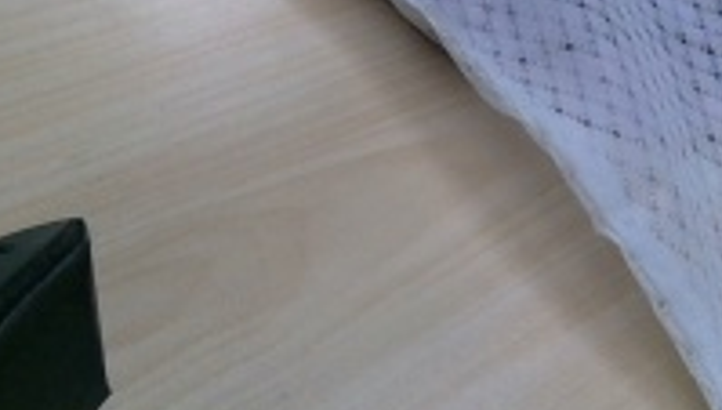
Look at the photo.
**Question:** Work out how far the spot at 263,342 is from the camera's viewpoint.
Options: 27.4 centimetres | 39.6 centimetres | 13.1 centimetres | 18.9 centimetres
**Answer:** 18.9 centimetres

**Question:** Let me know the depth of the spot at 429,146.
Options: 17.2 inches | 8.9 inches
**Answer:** 8.9 inches

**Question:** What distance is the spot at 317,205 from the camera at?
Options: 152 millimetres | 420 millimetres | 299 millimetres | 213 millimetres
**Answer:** 213 millimetres

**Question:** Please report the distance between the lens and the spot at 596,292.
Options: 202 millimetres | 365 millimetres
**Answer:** 202 millimetres

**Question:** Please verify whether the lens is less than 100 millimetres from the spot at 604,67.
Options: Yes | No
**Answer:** No

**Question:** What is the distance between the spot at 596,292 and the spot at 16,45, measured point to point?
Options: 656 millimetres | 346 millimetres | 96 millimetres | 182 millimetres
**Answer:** 182 millimetres

